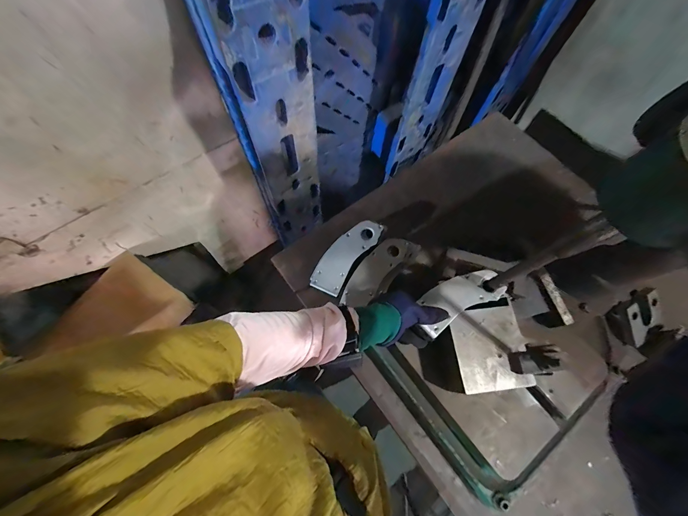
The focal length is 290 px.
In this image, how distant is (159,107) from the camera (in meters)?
0.569

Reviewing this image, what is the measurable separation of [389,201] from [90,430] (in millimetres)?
685

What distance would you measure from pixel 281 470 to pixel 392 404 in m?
0.429

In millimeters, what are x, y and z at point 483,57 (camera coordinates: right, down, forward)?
(345, -495, 716)

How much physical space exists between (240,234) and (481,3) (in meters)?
0.938

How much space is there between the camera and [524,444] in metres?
0.491

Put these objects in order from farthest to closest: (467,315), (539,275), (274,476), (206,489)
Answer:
(539,275) > (467,315) > (274,476) > (206,489)

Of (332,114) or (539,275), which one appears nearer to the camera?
(539,275)

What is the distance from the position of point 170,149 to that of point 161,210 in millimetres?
195

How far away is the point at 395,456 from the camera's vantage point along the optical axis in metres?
1.140

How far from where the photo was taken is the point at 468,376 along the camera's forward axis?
1.485 ft

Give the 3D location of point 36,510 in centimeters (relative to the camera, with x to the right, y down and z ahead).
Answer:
(-14.1, 11.5, 13.3)

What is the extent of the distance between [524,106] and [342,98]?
87.0 cm

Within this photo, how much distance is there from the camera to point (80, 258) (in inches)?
28.58

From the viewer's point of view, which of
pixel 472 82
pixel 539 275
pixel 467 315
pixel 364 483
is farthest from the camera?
pixel 472 82

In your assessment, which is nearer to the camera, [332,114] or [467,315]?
[467,315]

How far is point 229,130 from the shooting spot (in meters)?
0.714

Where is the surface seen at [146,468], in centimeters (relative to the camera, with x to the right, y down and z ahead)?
(-11.8, 12.6, 17.3)

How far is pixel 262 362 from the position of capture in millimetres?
358

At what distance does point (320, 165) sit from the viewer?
0.979m

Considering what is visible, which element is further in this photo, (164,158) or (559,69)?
(559,69)

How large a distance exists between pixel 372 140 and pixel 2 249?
3.188 ft

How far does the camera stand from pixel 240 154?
0.810 meters
